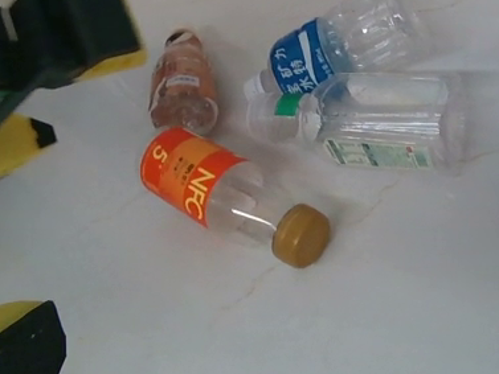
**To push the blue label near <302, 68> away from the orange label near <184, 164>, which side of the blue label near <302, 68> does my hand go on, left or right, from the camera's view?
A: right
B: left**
B

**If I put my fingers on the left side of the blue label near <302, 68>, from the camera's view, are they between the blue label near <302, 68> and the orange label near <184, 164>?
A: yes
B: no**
A

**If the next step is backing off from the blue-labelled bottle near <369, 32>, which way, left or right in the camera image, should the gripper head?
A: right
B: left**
B

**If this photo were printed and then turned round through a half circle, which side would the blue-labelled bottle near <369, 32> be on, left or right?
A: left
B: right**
A

